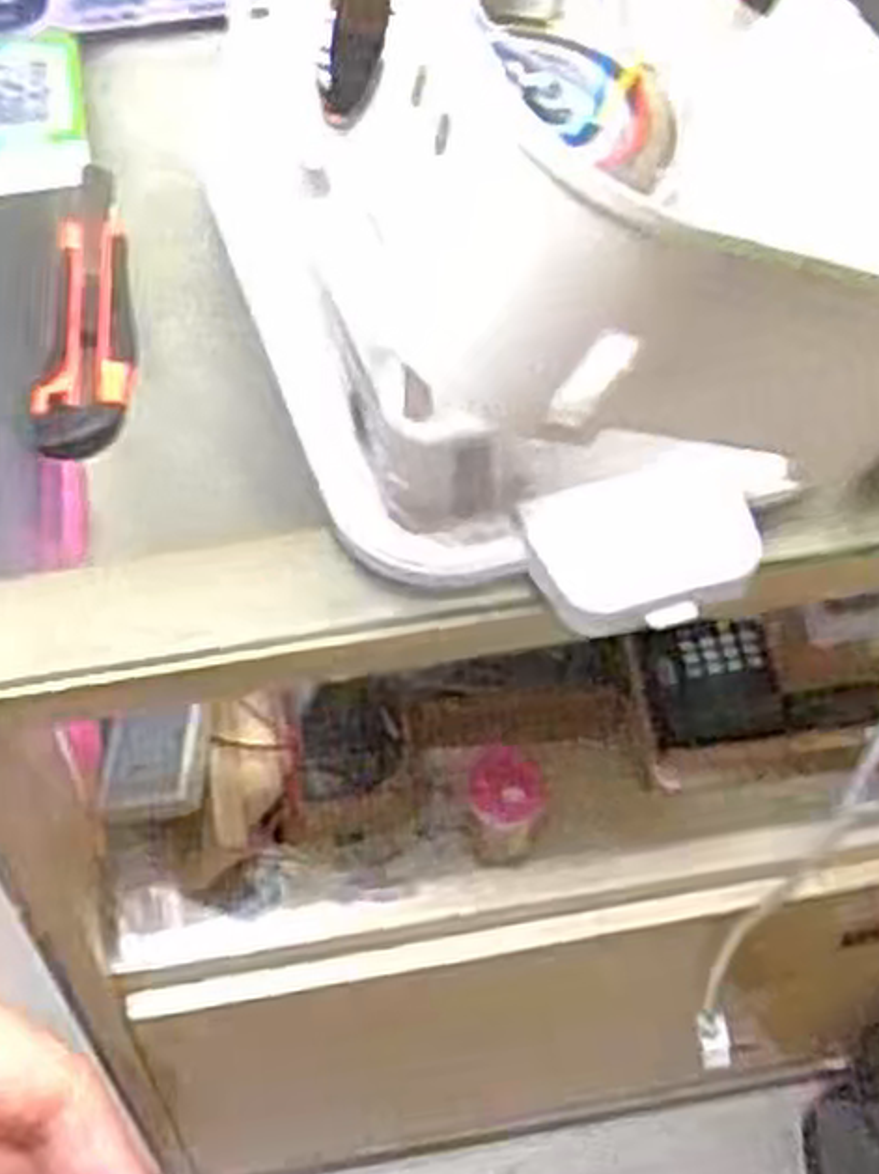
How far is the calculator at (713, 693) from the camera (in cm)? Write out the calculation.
Edge pixels: (643, 694), (783, 695)
Actual size ≈ 7.7 cm
Apparent size = √((783 − 643)² + (695 − 694)²) = 140 px
Focal length ≈ 1430 px
Depth = focal length × actual size / apparent size = 1430 × 7.7 / 140 = 78.7 cm
